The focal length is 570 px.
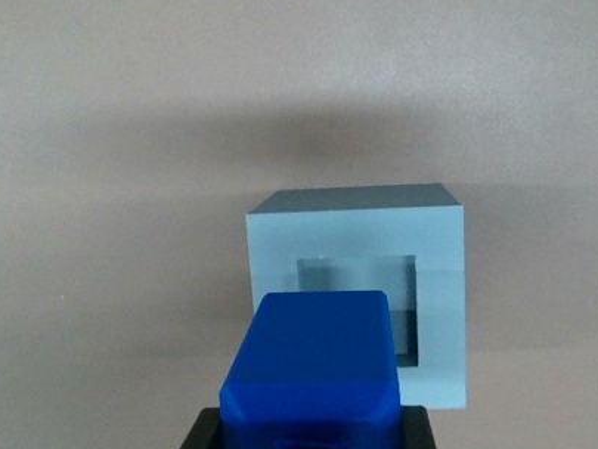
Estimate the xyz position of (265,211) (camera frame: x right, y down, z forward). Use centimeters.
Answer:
(-1.4, -0.5, 24.6)

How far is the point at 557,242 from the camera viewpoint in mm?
306

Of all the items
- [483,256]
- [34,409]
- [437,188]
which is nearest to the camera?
[437,188]

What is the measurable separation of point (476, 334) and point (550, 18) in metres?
0.178

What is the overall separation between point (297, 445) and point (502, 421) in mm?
234

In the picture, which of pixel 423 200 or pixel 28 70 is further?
pixel 28 70

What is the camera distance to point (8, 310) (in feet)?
1.168

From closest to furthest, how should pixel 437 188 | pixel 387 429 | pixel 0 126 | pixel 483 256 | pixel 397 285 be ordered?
pixel 387 429
pixel 397 285
pixel 437 188
pixel 483 256
pixel 0 126

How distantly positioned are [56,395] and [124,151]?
0.158 metres

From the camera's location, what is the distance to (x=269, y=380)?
14.7 cm

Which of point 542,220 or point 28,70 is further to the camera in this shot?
point 28,70

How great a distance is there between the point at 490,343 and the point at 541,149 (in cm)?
11.4

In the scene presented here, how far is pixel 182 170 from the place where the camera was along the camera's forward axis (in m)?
0.327

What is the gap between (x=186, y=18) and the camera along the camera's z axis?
0.311 meters

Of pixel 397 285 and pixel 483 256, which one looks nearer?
pixel 397 285

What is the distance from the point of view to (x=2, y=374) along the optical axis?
0.364 meters

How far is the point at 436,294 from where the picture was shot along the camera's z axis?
239 millimetres

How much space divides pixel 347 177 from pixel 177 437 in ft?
0.630

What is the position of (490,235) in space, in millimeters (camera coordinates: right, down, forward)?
(108, 6, 310)

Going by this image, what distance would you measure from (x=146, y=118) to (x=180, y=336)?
12.7 cm

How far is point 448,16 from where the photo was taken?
293 millimetres

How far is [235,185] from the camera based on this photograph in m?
0.324

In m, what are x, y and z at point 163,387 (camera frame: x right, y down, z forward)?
(-0.081, 0.099, 0.353)
